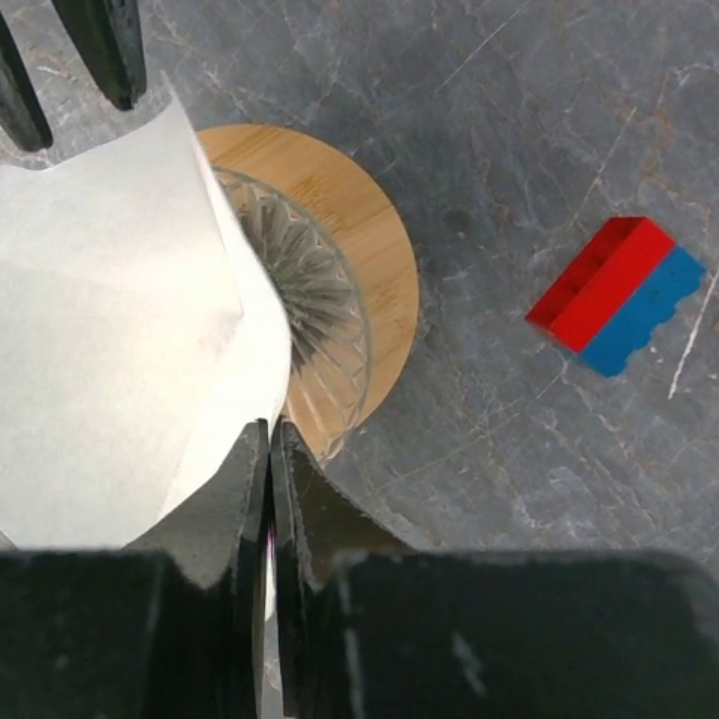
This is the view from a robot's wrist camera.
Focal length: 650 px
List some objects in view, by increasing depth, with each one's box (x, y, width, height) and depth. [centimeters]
round wooden board: [198, 124, 221, 297]; 21.8 cm
red toy brick: [526, 217, 150, 135]; 28.4 cm
blue toy brick: [581, 247, 123, 129]; 28.5 cm

